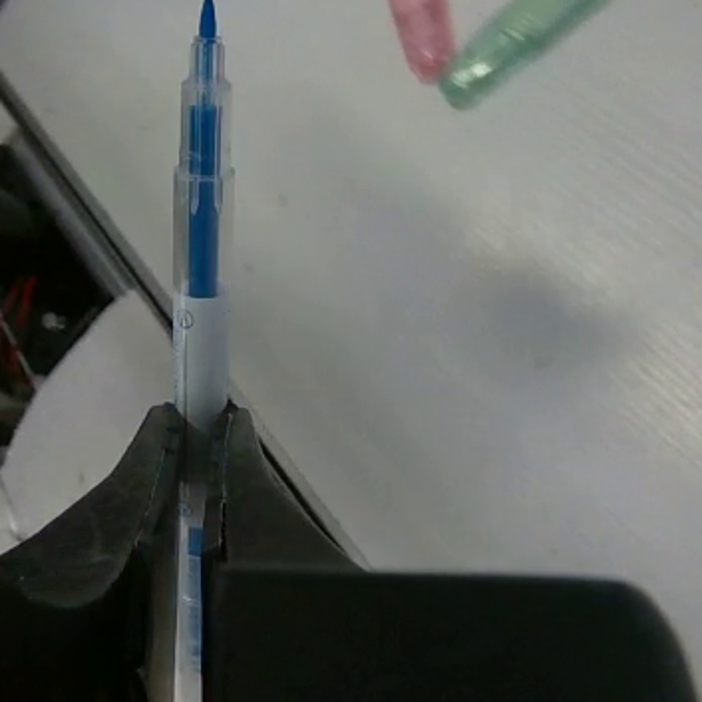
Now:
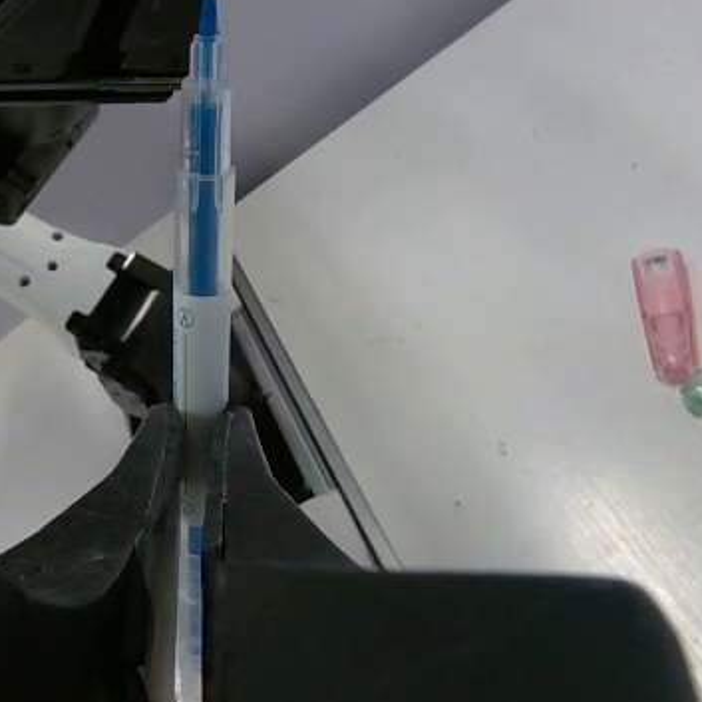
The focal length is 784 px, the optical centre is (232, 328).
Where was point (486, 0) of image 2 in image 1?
out of view
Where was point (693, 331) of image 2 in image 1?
[445, 19]
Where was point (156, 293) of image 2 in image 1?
out of view
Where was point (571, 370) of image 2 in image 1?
[336, 97]
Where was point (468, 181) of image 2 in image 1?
out of view
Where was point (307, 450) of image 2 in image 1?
[105, 260]
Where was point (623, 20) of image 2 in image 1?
out of view
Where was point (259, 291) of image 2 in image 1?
[32, 106]
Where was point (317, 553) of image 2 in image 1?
on the gripper
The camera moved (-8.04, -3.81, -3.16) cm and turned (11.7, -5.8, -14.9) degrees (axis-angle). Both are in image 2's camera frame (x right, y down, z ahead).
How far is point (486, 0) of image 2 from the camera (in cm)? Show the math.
In image 1: out of view, so can't triangulate
Depth by eye ≈ 75.3 cm
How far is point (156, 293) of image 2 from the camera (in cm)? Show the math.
In image 1: out of view, so can't triangulate
Depth by eye ≈ 47.4 cm
